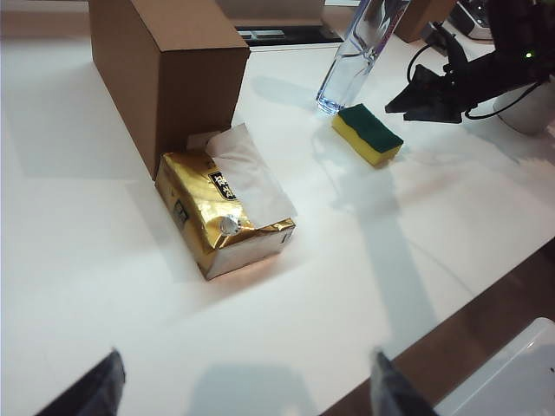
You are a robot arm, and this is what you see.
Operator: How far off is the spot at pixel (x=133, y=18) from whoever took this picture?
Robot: 0.377 m
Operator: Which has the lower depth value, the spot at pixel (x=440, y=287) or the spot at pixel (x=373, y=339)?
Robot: the spot at pixel (x=373, y=339)
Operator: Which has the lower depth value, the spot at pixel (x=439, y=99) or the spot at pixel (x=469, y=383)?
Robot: the spot at pixel (x=469, y=383)
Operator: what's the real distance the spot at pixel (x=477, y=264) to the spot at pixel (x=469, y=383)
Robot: 0.179 m
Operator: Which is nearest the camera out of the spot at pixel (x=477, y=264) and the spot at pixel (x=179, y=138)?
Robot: the spot at pixel (x=179, y=138)
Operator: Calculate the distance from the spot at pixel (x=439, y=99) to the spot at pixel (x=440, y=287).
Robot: 0.250 m
